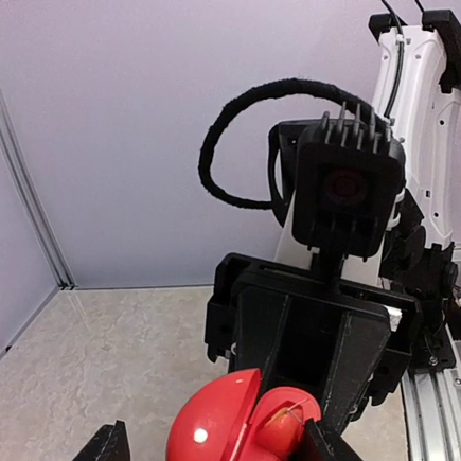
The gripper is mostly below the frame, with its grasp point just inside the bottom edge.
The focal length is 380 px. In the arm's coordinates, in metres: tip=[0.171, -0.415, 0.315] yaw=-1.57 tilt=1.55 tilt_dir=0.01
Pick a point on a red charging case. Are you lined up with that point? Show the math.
Red charging case: at (213, 445)
Going straight down, the gripper lands at: (213, 440)
Offset right in the picture ≈ 0.002 m
Offset up in the picture ≈ -0.007 m
Picture right, in the arm's axes = (cos(yaw), sin(yaw)) = (cos(-1.57), sin(-1.57)) = (0.001, -1.000)
Picture up, in the arm's axes = (-sin(yaw), cos(yaw)) = (1.000, 0.001)
Move = offset right × picture right + offset up × picture up = 0.002 × (0.001, -1.000) + (-0.007) × (1.000, 0.001) = (-0.007, -0.002) m
New position = tip + move = (0.171, -0.415) + (-0.007, -0.002) = (0.164, -0.417) m
Distance to move = √((-0.007)² + (-0.002)²) = 0.007 m
Lined up (within 0.02 m)? 0.007 < 0.02, so yes
